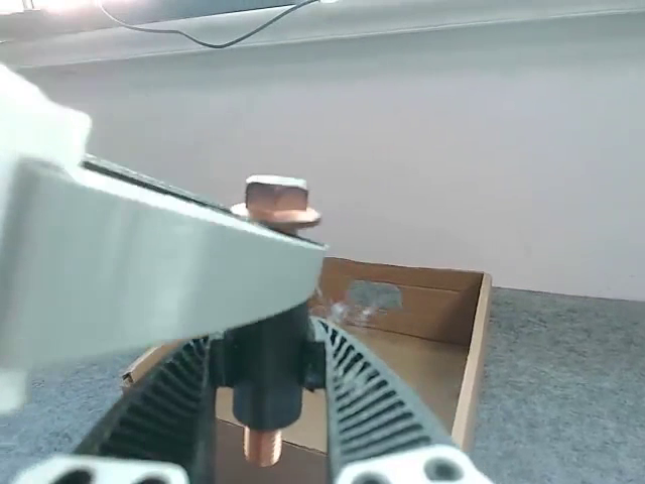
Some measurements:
The pale wall at (454, 132) sits 41 centimetres from the camera.
The spot at pixel (605, 218) has a depth from the camera of 39 centimetres.
Going straight from the pale wall at (454, 132) to the spot at pixel (162, 368) covers 37 centimetres.
From the camera's viewpoint, the closer of the spot at pixel (148, 435) and the spot at pixel (315, 68) is the spot at pixel (148, 435).
Of the spot at pixel (162, 368) and the spot at pixel (437, 281), the one nearer the lens is the spot at pixel (162, 368).
Seen from the camera, the spot at pixel (318, 145) lies at a depth of 46 centimetres.
The estimated depth of the spot at pixel (304, 55) from the camera is 42 centimetres.
